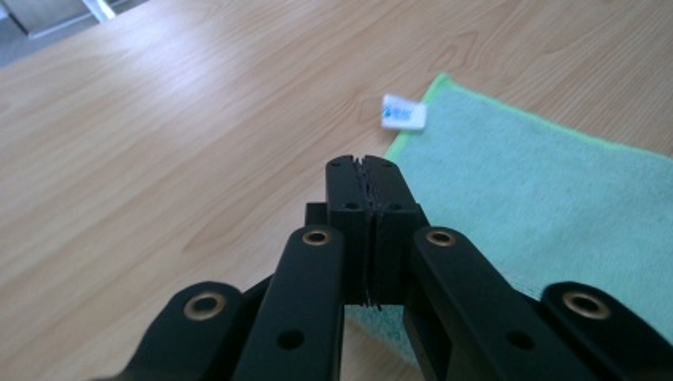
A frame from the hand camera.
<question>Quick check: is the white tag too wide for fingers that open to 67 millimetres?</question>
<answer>No</answer>
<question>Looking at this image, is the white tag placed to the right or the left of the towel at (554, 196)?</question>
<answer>Left</answer>
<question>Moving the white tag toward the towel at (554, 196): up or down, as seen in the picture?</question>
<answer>Down</answer>
